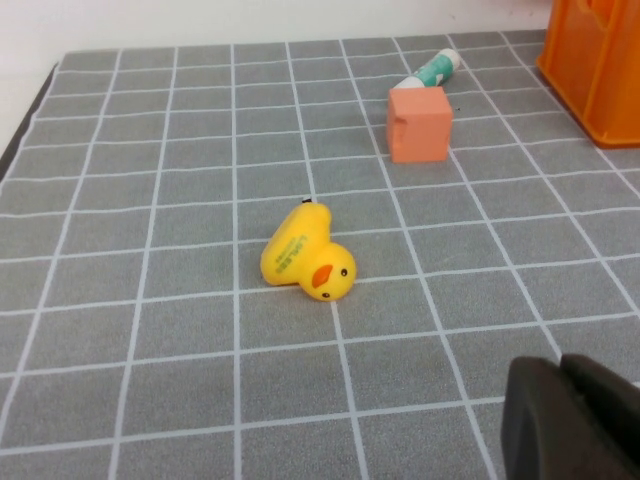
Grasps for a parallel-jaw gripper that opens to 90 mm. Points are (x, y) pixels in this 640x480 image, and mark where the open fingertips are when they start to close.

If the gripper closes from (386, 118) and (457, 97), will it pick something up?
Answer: No

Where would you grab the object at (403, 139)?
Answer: [[371, 138], [457, 136]]

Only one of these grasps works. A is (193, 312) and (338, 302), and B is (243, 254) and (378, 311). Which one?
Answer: B

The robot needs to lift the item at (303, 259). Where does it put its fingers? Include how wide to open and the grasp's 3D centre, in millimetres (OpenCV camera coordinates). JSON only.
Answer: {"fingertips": [[239, 275], [375, 272]], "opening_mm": 70, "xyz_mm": [-4, 13, 311]}

